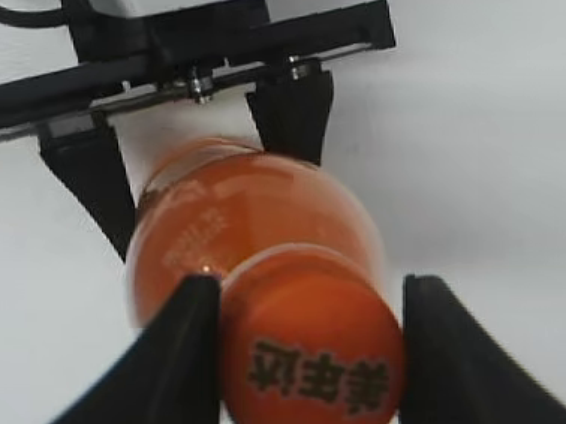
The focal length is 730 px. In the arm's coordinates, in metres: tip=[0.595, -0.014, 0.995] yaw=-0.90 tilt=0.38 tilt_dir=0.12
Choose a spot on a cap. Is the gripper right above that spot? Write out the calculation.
Cap: at (310, 370)
Spot straight below the gripper: (314, 335)
Gap right in the image ≈ -0.004 m
Gap up in the image ≈ 0.000 m
Image right, in the arm's axes = (cos(yaw), sin(yaw)) = (cos(-0.90), sin(-0.90)) = (0.622, -0.783)
Image up, in the arm's axes = (-sin(yaw), cos(yaw)) = (0.783, 0.622)
Move = gap right × image right + gap up × image up = -0.004 × (0.622, -0.783) + 0.000 × (0.783, 0.622) = (-0.002, 0.003) m
Goal = tip + move = (0.595, -0.014) + (-0.002, 0.003) = (0.593, -0.011) m
Length of the move = √((-0.002)² + 0.003²) = 0.004 m
Lined up (within 0.02 m)? 0.004 < 0.02, so yes
